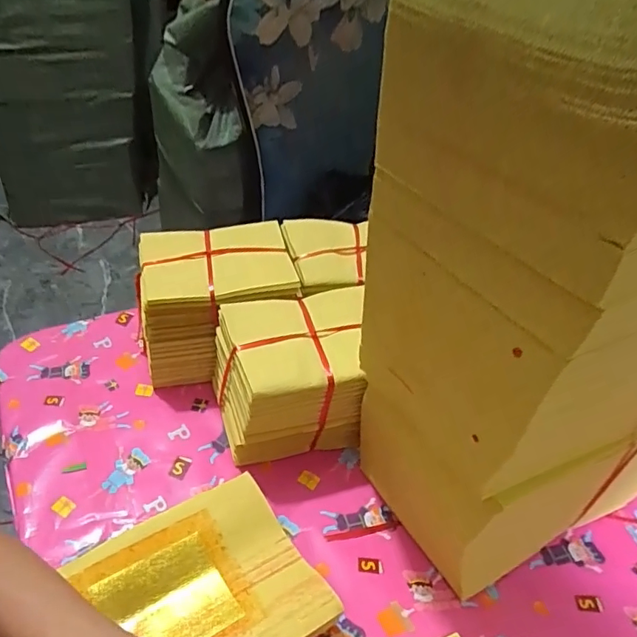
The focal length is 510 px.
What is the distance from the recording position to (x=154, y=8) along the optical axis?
1.990 metres

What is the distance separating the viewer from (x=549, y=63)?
0.220m

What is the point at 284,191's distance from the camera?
1396 millimetres

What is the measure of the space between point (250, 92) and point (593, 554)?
1.028m

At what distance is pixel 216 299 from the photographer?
519 mm

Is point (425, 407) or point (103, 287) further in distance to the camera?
point (103, 287)

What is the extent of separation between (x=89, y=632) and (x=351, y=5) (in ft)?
3.860

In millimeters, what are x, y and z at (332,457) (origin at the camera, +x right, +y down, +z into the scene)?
(12, 157, 556)

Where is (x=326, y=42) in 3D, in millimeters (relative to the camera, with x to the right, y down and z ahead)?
(-2, -534, 1158)

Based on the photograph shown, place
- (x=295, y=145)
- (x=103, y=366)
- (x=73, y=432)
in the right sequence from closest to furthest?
(x=73, y=432) → (x=103, y=366) → (x=295, y=145)

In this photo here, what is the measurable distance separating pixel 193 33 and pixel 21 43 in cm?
68.5

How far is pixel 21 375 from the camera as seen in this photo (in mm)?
574

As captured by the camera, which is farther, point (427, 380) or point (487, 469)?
point (427, 380)

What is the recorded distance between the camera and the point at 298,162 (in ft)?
4.383

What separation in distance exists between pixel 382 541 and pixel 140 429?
0.287 m

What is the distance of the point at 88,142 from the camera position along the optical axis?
187.6 cm

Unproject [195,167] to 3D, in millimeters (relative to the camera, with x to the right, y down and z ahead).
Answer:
(-326, -368, 1349)

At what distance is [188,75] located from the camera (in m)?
1.395

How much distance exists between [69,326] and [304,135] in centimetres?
80.6

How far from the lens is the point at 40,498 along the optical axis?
1.513 feet

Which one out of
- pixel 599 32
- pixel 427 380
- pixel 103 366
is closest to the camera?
pixel 599 32

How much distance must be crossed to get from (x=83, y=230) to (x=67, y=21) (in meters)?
0.655
